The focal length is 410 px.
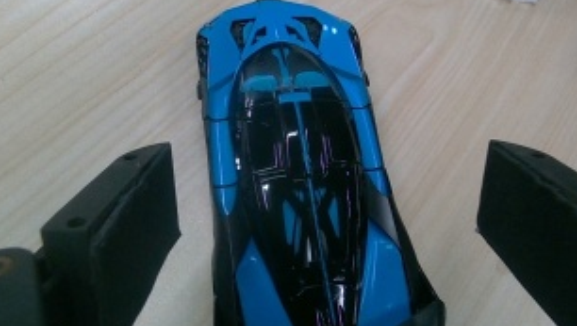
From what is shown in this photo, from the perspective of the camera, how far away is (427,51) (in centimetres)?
19.8

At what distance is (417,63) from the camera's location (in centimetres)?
19.5

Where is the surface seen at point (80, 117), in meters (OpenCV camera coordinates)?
(-0.085, -0.019, 0.166)

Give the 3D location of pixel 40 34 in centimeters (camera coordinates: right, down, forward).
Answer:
(-11.0, -5.7, 17.7)

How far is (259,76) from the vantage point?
0.509 ft

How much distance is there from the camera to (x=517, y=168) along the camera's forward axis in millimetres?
79

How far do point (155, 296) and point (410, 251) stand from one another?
3.52 inches

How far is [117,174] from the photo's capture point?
0.254 feet

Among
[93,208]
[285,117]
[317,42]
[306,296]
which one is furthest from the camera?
[317,42]

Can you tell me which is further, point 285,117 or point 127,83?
point 127,83

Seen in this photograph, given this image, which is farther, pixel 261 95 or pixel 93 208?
pixel 261 95

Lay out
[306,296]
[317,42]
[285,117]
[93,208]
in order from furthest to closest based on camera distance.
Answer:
[317,42], [285,117], [306,296], [93,208]

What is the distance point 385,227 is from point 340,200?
0.057 feet

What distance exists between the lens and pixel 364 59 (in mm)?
192

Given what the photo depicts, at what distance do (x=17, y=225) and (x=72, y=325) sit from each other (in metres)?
0.108

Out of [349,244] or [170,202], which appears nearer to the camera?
[170,202]

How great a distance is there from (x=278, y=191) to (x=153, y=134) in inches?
2.56

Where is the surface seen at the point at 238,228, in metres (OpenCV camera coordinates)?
(-0.016, 0.021, 0.131)

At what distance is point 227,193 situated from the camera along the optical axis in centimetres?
13.6

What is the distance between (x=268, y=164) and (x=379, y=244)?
45 millimetres

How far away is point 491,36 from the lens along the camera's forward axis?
0.206 m

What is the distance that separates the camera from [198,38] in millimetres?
162

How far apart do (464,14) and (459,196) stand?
3.99 inches
